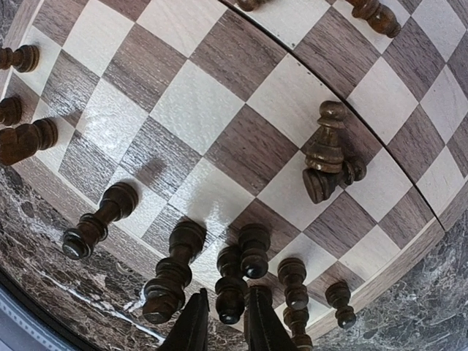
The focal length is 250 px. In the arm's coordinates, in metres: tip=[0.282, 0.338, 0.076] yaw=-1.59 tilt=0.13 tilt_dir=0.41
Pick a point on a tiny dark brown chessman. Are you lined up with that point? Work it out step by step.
Tiny dark brown chessman: at (164, 295)
Going straight down, the gripper lands at: (230, 272)
Gap right in the image ≈ -0.022 m
Gap up in the image ≈ 0.014 m (measured parallel to the ground, though from here the point appears below the landing spot)
Image right, in the arm's axes = (cos(yaw), sin(yaw)) = (cos(-1.59), sin(-1.59)) = (-0.019, -1.000)
Image up, in the arm's axes = (-sin(yaw), cos(yaw)) = (1.000, -0.019)
Move = gap right × image right + gap up × image up = -0.022 × (-0.019, -1.000) + 0.014 × (1.000, -0.019) = (0.014, 0.022) m
Goal = tip + move = (0.282, 0.338) + (0.014, 0.022) = (0.296, 0.360) m
Distance to move = √(0.014² + 0.022²) = 0.026 m
Lined up (within 0.02 m)? 0.026 ≥ 0.02, so no
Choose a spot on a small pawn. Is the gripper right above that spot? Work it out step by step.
Small pawn: at (337, 294)
Going straight down, the gripper lands at: (230, 272)
Gap right in the image ≈ 0.062 m
Gap up in the image ≈ -0.026 m
Image right, in the arm's axes = (cos(yaw), sin(yaw)) = (cos(-1.59), sin(-1.59)) = (-0.019, -1.000)
Image up, in the arm's axes = (-sin(yaw), cos(yaw)) = (1.000, -0.019)
Move = gap right × image right + gap up × image up = 0.062 × (-0.019, -1.000) + (-0.026) × (1.000, -0.019) = (-0.027, -0.062) m
Goal = tip + move = (0.282, 0.338) + (-0.027, -0.062) = (0.255, 0.276) m
Distance to move = √((-0.027)² + (-0.062)²) = 0.068 m
Lined up (within 0.02 m)? 0.068 ≥ 0.02, so no
